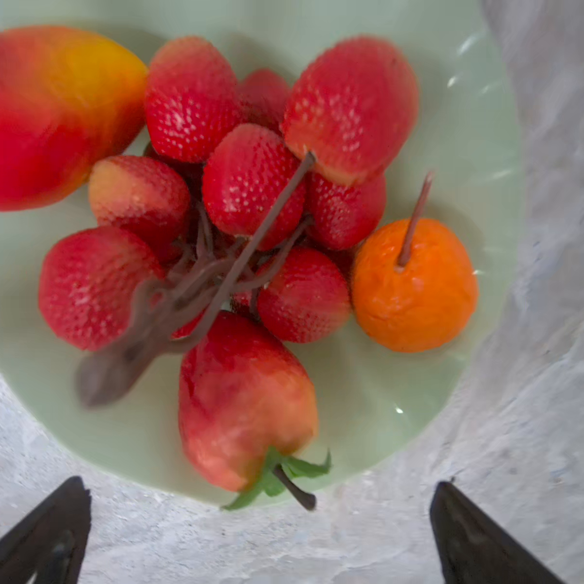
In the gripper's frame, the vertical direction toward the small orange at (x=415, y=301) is up.
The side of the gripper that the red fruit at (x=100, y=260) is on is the left.
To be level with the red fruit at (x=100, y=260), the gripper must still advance 1.1 inches.
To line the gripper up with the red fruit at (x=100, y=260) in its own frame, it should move 1.8 inches to the left and 2.2 inches up.
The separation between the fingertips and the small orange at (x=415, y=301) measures 3.0 inches.
